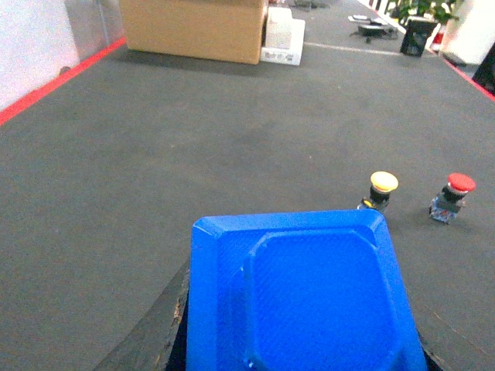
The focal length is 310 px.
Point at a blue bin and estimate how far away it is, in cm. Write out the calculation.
Pixel: (298, 291)
Edges: (189, 290), (404, 290)
Size in the image = 404 - 189 = 215 px
Actual size ≈ 4.6 cm
Distance from the camera = focal length × actual size / size in the image = 310 × 4.6 / 215 = 6.6 cm
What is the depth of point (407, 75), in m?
1.123
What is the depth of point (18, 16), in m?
0.722
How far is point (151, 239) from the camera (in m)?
0.450
